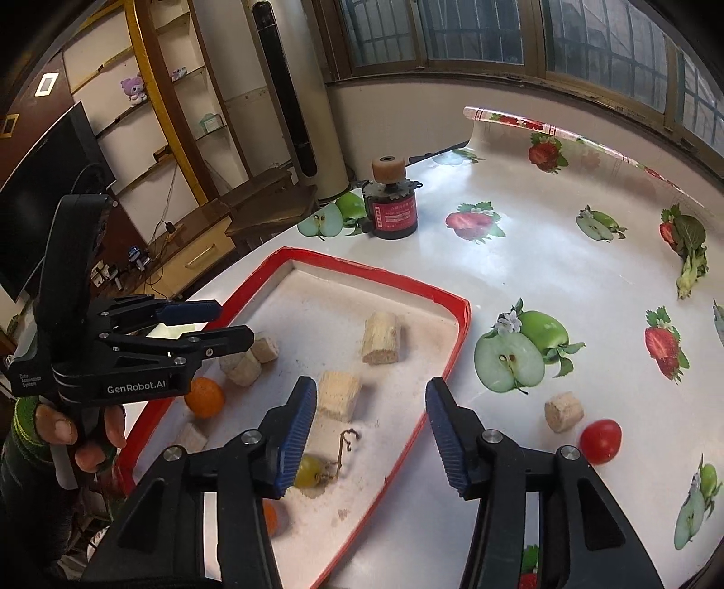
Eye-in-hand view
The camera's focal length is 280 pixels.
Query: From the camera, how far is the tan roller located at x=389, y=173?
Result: Somewhere near 25.4 centimeters.
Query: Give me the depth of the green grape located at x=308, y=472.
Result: 15.1 centimeters or so.
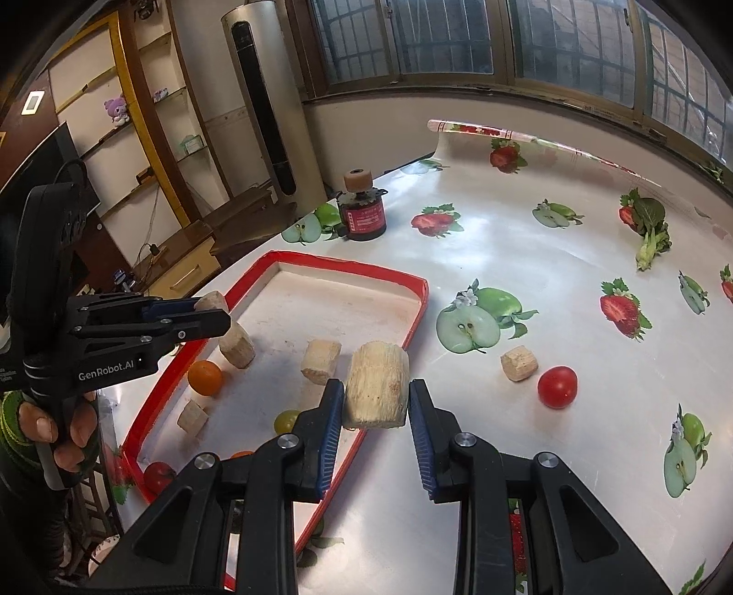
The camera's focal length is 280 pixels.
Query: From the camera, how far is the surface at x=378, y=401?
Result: Somewhere near 10.8 centimeters.
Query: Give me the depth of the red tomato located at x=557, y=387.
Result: 16.9 centimeters or so.
